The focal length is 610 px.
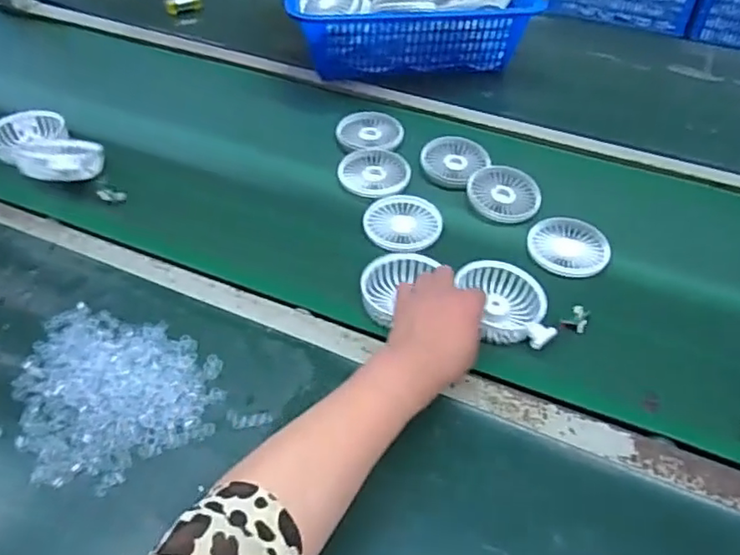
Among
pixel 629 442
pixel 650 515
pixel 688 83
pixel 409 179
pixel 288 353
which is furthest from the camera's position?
pixel 688 83

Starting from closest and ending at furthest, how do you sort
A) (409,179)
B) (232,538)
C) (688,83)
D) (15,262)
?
(232,538) → (15,262) → (409,179) → (688,83)

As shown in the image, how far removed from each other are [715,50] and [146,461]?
1067 millimetres

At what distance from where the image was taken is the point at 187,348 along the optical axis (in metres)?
0.57

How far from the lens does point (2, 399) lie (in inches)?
21.01

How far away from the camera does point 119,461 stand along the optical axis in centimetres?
49.6

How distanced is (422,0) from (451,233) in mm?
383

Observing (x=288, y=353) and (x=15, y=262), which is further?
(x=15, y=262)

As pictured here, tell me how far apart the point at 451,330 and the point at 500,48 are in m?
0.59

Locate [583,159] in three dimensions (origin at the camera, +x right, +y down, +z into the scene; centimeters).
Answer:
(27.3, -15.1, 76.6)

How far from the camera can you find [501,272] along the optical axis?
62.7cm

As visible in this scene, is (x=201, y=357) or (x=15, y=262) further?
(x=15, y=262)

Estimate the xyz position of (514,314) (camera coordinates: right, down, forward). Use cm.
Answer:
(14.3, 3.7, 59.3)

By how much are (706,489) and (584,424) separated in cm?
10.4

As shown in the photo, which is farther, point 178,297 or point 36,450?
point 178,297

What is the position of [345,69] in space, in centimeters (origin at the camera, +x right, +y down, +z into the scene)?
(-3.5, -31.0, 90.8)

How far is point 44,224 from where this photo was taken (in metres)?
0.69

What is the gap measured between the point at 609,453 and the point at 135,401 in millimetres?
405

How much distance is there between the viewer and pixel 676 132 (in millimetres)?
847

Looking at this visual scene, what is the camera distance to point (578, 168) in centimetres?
76.7

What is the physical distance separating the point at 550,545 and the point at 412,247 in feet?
1.10

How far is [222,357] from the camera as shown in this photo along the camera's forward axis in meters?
0.56

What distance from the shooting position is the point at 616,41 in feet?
3.43
